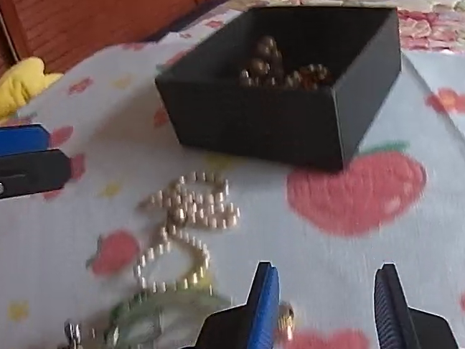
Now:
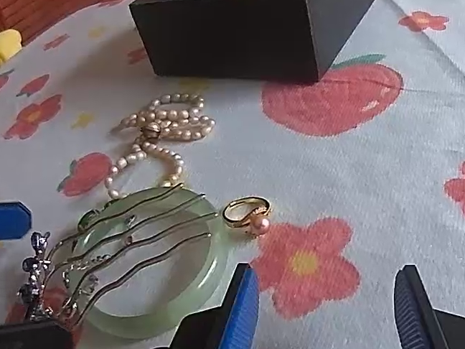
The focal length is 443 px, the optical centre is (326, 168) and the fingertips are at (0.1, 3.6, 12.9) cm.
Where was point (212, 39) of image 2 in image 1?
[239, 123]
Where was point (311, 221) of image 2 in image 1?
[333, 331]
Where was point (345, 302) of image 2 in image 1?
out of view
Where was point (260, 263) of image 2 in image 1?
out of view
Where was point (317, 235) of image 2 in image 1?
[338, 345]
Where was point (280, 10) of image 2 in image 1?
[307, 105]
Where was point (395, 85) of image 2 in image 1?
[418, 180]
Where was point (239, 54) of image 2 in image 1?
[265, 140]
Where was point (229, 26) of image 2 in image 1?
[256, 112]
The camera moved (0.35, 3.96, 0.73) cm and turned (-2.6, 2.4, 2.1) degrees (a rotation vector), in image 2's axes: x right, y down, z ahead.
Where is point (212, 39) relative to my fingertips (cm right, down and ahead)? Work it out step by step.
Match in image 1: (239, 123)
Lens distortion: too large to triangulate
Estimated depth ≈ 25.0 cm
Right of the camera ≈ -6.9 cm
Down from the camera ≈ -7.7 cm
From the fingertips = (right, down, depth) − fingertips = (-6.9, -7.7, 25.0) − (0.1, 3.6, 12.9) = (-7.0, -11.3, 12.1) cm
Between the fingers? no
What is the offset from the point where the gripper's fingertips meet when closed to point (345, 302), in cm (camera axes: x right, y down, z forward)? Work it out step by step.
Match in image 1: out of view, so can't triangulate
Estimated depth ≈ 14.6 cm
Right of the camera ≈ 0.6 cm
Down from the camera ≈ 4.6 cm
From the fingertips = (right, down, depth) − fingertips = (0.6, 4.6, 14.6) − (0.1, 3.6, 12.9) = (0.5, 1.0, 1.7) cm
Between the fingers? maybe
